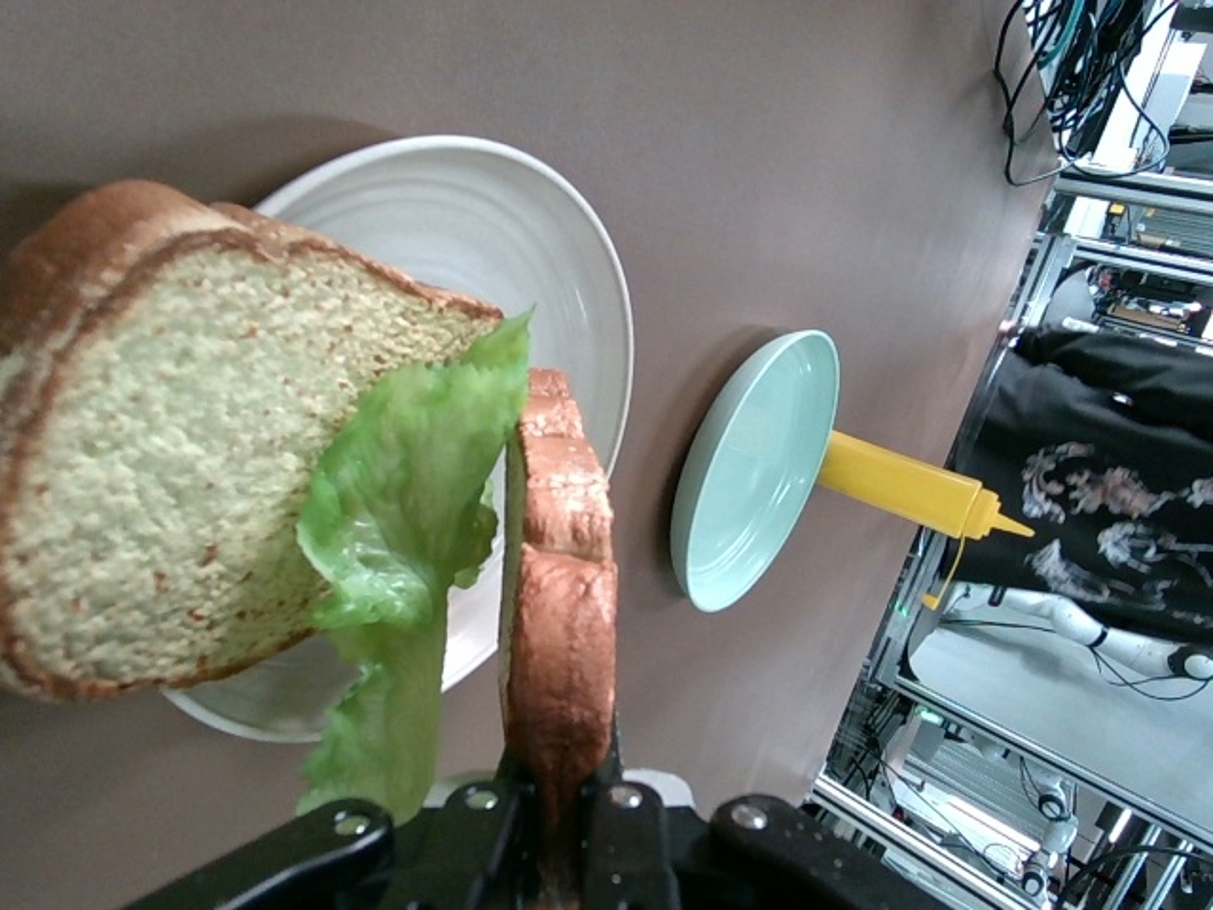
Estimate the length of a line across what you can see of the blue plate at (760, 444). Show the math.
True size ≈ 19.0 cm
Edge pixels: (693, 602), (810, 330)
Size in pixels = √((810 − 693)² + (602 − 330)²) = 296 px
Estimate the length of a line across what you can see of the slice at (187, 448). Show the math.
True size ≈ 10.2 cm
Edge pixels: (86, 695), (280, 224)
Size in pixels = √((280 − 86)² + (695 − 224)²) = 509 px
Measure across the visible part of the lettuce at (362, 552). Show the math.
True size ≈ 4.2 cm
Edge pixels: (298, 538), (474, 577)
Size in pixels = √((474 − 298)² + (577 − 538)²) = 180 px
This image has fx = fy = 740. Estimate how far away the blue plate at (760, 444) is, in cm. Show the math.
Distance from the camera = focal length × true size / size in pixels = 740 × 19.0 / 296 = 47.5 cm
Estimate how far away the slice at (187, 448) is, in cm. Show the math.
Distance from the camera = focal length × true size / size in pixels = 740 × 10.2 / 509 = 14.8 cm
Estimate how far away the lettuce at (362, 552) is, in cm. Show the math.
Distance from the camera = focal length × true size / size in pixels = 740 × 4.2 / 180 = 17.3 cm
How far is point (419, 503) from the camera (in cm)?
16.8
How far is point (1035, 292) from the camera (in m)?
1.660
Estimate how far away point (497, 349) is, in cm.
17.3
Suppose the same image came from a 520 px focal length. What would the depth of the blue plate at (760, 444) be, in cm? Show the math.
Distance from the camera = focal length × true size / size in pixels = 520 × 19.0 / 296 = 33.4 cm
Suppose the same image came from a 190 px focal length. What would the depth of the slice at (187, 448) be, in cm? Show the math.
Distance from the camera = focal length × true size / size in pixels = 190 × 10.2 / 509 = 3.8 cm
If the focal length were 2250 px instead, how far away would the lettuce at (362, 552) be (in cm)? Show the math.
Distance from the camera = focal length × true size / size in pixels = 2250 × 4.2 / 180 = 52.5 cm
